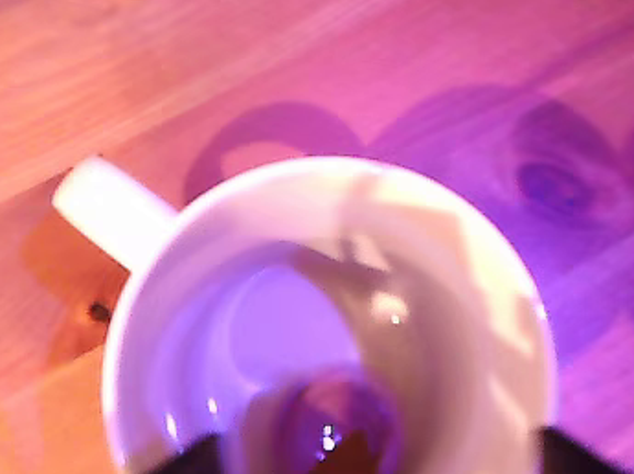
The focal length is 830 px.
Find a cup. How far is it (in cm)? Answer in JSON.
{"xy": [307, 265], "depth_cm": 21.6}
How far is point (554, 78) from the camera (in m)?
0.25
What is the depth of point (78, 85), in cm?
22.9
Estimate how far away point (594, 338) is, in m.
0.24
